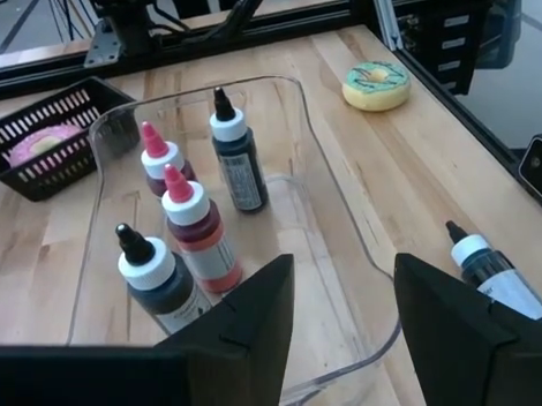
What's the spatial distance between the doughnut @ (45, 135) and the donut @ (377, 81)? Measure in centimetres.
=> Straight line: 39.0 cm.
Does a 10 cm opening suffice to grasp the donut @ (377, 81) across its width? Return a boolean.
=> True
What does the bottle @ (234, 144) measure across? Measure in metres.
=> Probably around 0.032 m.
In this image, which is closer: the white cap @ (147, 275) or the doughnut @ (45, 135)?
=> I'd say the white cap.
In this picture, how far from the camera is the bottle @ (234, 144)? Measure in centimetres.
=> Looks like 29.8 cm.
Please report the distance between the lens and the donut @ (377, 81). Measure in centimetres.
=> Roughly 45.0 cm from the viewpoint.
